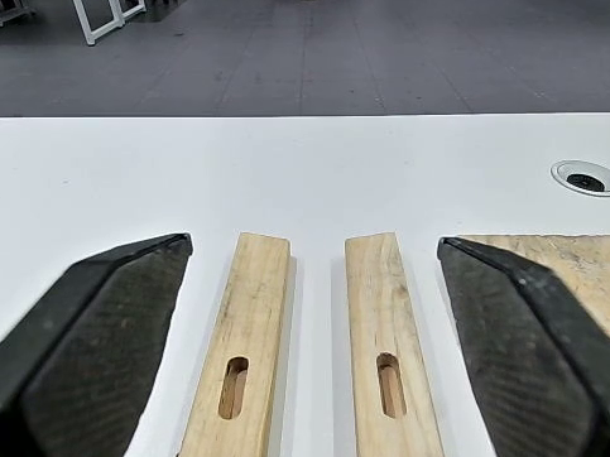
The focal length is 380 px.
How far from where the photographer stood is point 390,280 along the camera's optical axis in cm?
22.8

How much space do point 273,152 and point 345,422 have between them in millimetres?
273

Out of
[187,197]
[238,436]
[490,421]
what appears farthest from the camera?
[187,197]

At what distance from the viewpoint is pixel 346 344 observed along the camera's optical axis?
0.726 feet

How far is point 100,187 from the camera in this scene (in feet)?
1.153

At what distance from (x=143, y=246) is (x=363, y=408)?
0.133m

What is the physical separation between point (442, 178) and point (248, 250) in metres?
0.200

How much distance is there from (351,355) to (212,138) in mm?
300

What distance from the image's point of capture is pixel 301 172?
36.2 cm

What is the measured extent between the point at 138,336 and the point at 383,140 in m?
0.365

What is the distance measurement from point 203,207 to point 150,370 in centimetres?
25.7

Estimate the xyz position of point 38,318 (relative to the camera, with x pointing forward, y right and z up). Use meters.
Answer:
(0.060, -0.040, -0.014)

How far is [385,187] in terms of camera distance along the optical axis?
340 mm

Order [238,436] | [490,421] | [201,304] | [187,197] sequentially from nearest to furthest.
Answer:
[490,421], [238,436], [201,304], [187,197]

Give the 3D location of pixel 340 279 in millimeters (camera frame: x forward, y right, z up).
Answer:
(259, 24, -35)

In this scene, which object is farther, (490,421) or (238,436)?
(238,436)

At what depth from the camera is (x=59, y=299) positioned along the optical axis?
64mm

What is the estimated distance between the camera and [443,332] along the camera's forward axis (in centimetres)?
22.5

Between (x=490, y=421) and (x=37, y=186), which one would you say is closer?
(x=490, y=421)

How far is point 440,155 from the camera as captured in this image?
37.7 centimetres

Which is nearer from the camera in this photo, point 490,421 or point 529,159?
point 490,421

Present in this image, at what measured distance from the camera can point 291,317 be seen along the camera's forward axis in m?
0.237

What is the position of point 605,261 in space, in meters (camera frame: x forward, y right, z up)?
(0.229, 0.187, -0.021)
